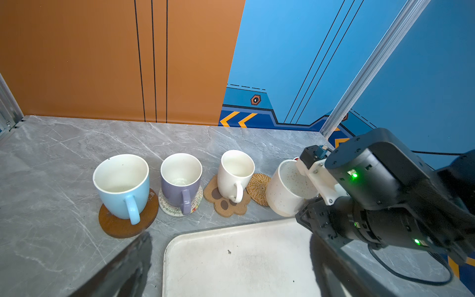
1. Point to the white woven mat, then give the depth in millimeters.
(168, 208), 381 mm
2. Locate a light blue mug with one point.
(122, 185)
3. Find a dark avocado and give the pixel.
not in view
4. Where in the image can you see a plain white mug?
(234, 177)
